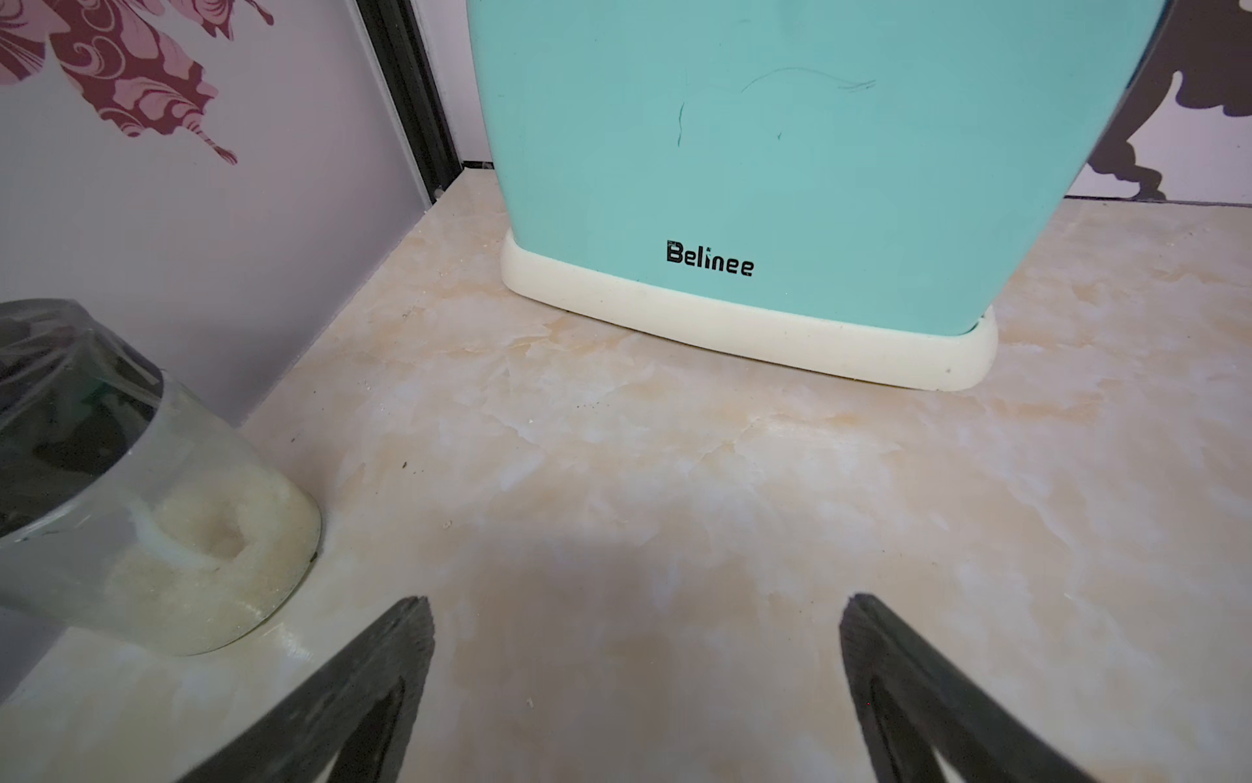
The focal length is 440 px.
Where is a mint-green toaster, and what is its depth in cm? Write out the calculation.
Position in the image: (784, 177)
Opposite edges: (503, 194), (1063, 194)
Size in the image = 1063 - 503 = 560 px
Physical size ~ 23.4 cm
Distance = focal length * physical size / size in the image = 440 * 23.4 / 560 = 18.4 cm
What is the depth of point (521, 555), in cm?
18.3
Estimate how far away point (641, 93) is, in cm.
17.2
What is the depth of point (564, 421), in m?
0.226
